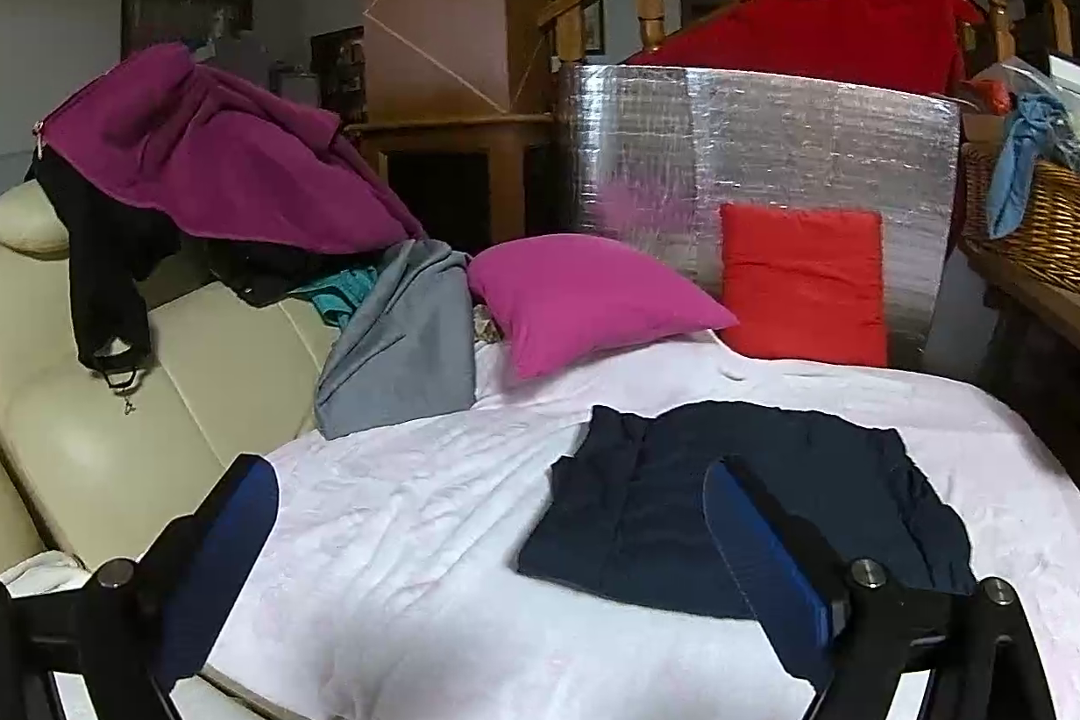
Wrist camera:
The horizontal direction the magenta pillow at pixel [567, 298] must move in the image to reach the red cushion at pixel [801, 274] is right.
To reach the magenta pillow at pixel [567, 298], the grey garment at pixel [401, 358] would have to move horizontally in the image, toward the right.
